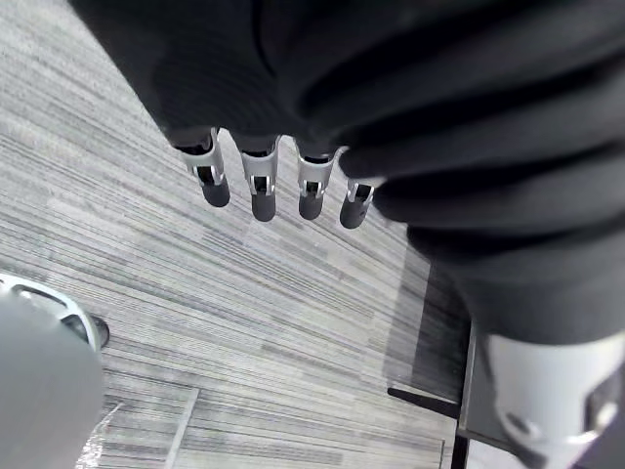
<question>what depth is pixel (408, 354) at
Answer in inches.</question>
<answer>37.2 inches.</answer>
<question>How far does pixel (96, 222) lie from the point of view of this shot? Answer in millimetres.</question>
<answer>543 millimetres.</answer>
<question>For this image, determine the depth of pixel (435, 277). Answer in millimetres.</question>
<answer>1069 millimetres.</answer>
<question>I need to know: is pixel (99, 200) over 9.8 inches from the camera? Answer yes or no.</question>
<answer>Yes.</answer>
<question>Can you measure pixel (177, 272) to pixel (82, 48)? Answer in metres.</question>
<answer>0.463 metres.</answer>
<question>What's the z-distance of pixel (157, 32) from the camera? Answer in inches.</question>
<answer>2.4 inches.</answer>
